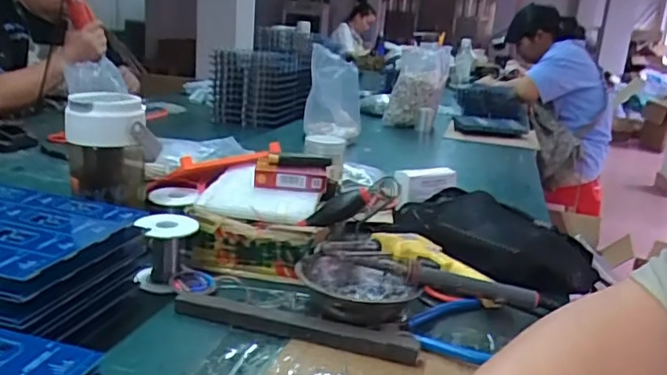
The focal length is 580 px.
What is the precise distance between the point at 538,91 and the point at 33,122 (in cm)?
158.0

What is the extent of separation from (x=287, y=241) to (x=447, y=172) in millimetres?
379

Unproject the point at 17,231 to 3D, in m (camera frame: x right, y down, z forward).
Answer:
(-0.265, 0.037, 0.486)

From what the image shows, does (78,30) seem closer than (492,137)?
Yes

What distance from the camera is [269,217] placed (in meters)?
0.648

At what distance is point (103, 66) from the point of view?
1.184m

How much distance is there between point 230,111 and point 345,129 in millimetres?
329

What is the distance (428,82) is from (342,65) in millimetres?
365

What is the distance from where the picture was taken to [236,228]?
2.076ft

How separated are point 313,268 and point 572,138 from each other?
66.87 inches

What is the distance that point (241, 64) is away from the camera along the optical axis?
143.7cm

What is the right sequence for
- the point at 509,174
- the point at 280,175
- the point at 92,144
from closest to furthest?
1. the point at 92,144
2. the point at 280,175
3. the point at 509,174

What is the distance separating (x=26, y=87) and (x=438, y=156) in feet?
3.155

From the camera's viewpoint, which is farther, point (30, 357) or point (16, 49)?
point (16, 49)

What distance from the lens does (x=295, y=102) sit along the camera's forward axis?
1.583m

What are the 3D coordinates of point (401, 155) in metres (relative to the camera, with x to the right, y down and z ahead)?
(0.164, -0.077, 1.408)

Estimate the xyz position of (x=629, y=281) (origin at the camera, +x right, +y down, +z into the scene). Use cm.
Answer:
(18.1, 5.7, 35.4)

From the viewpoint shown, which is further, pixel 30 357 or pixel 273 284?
pixel 273 284

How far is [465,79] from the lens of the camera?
2.615 m

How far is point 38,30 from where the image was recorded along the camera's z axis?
4.862 ft

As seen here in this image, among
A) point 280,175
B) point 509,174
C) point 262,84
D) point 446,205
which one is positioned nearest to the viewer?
point 280,175

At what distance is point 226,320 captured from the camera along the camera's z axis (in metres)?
0.548

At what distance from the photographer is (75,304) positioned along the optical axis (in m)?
0.482
